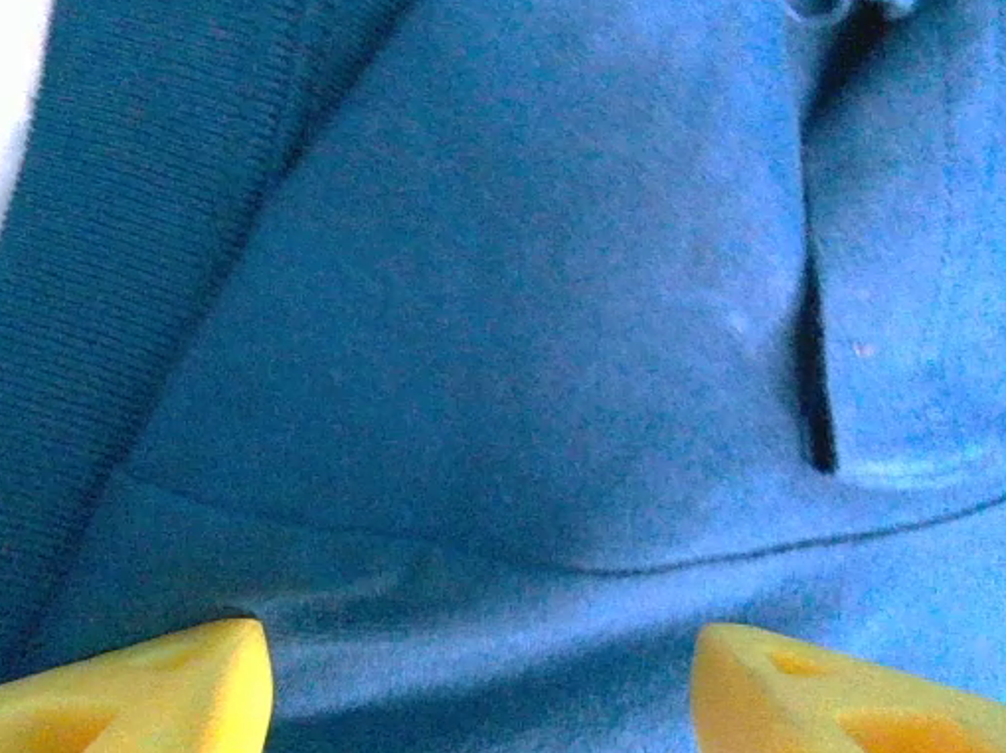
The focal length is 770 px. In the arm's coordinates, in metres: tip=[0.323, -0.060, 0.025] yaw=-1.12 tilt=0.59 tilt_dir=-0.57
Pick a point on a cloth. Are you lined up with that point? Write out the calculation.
Cloth: at (497, 301)
Spot straight below the gripper: (451, 637)
Gap right in the image ~ 0.007 m
Gap up in the image ~ 0.043 m
Image right, in the arm's axes = (cos(yaw), sin(yaw)) = (cos(-1.12), sin(-1.12)) = (0.436, -0.900)
Image up, in the arm's axes = (-sin(yaw), cos(yaw)) = (0.900, 0.436)
Move = gap right * image right + gap up * image up = 0.007 * (0.436, -0.900) + 0.043 * (0.900, 0.436) = (0.042, 0.012) m
New position = tip + move = (0.323, -0.060) + (0.042, 0.012) = (0.365, -0.048) m
Length of the move = sqrt(0.042**2 + 0.012**2) = 0.044 m
Lined up (within 0.02 m)? 0.044 >= 0.02, so no
